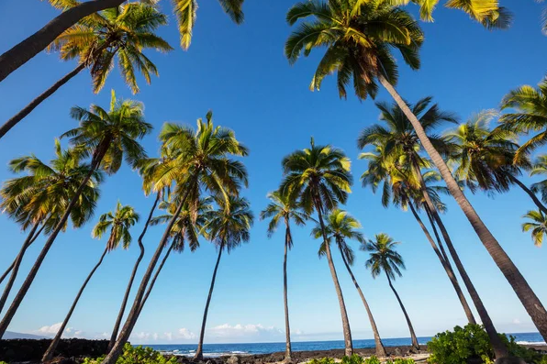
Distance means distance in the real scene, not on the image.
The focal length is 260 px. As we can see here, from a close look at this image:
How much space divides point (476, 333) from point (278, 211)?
16381 millimetres

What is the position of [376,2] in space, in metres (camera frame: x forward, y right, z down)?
(10.51, 4.11, -7.15)

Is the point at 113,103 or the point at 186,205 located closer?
the point at 113,103

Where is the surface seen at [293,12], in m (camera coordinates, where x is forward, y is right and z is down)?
(11.90, 0.89, -7.64)

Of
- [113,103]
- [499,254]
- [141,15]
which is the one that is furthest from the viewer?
[113,103]

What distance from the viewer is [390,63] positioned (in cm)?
1247

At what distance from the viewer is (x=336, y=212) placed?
78.2ft

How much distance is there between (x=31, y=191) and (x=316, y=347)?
81.9 m

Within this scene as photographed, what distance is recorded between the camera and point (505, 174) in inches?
664

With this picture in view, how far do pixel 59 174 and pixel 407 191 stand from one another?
24086 millimetres

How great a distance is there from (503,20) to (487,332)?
9.64 metres

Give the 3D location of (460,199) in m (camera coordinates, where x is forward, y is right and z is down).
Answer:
(7.42, 5.24, 0.49)

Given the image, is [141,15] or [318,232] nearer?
[141,15]

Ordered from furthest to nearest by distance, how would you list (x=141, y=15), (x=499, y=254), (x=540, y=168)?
(x=540, y=168) → (x=141, y=15) → (x=499, y=254)

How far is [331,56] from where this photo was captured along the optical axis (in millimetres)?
11867

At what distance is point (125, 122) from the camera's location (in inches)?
598

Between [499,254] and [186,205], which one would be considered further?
[186,205]

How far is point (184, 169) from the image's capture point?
14.2 metres

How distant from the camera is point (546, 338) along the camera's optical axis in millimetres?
5137

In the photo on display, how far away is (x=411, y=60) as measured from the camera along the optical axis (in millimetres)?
12374

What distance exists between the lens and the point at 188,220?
22.8 metres

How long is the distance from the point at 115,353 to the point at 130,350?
552 mm

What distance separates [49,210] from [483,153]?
2727 cm
